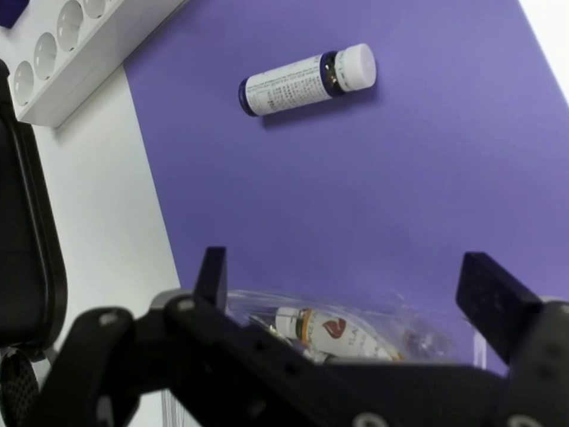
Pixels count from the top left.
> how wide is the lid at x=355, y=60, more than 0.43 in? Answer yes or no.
Yes.
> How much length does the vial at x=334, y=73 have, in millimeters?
Roughly 81 mm.
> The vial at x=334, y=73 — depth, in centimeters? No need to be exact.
23 cm or so.
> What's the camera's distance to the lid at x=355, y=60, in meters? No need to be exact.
Roughly 0.22 m.
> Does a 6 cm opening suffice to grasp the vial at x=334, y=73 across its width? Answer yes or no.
Yes.
